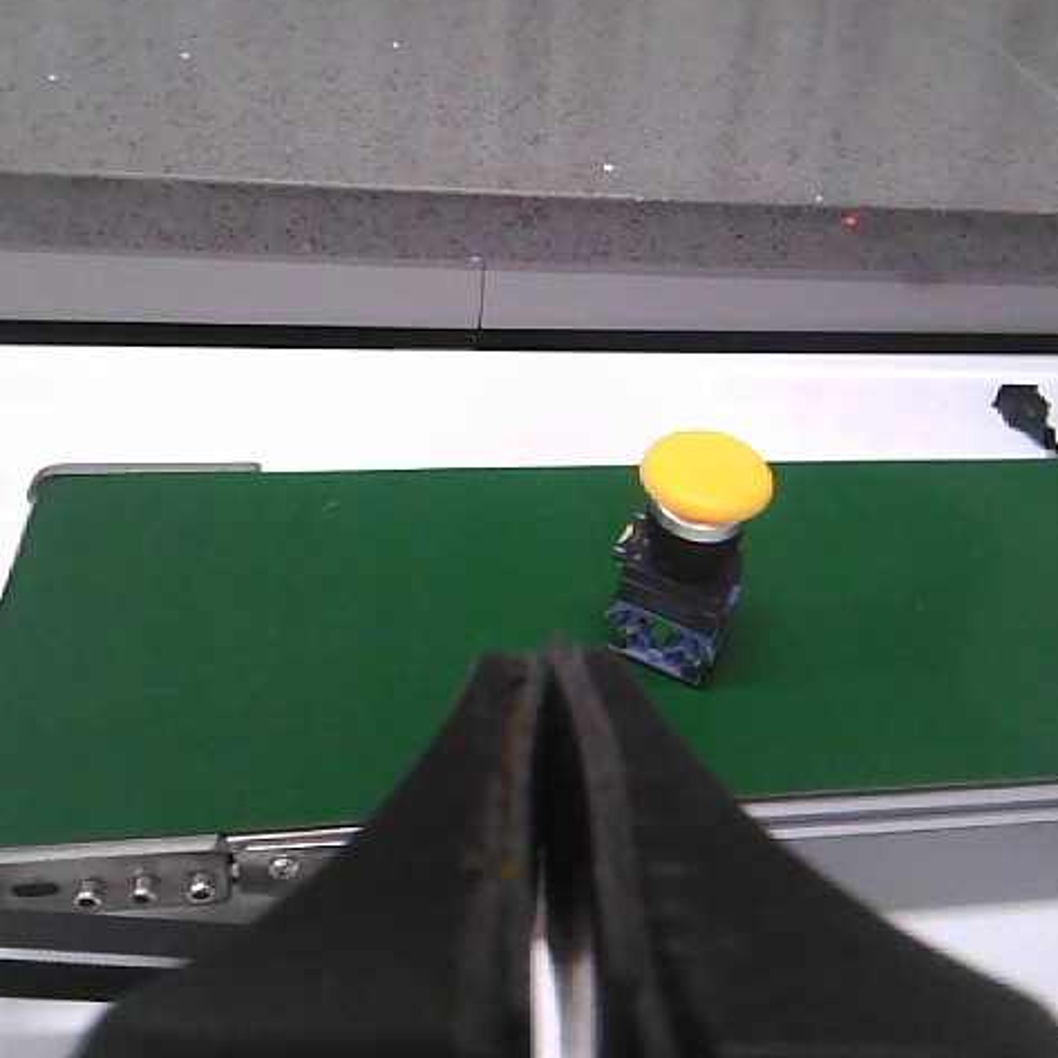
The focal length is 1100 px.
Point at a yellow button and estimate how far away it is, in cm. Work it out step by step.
Location: (707, 477)
Edge pixels: (640, 478), (772, 478)
Span in pixels = 772 − 640 = 132 px
Real span ≈ 3.9 cm
Depth = focal length × real span / span in pixels = 1100 × 3.9 / 132 = 32.5 cm
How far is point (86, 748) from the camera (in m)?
0.315
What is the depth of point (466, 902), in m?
0.066
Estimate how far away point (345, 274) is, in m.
0.576
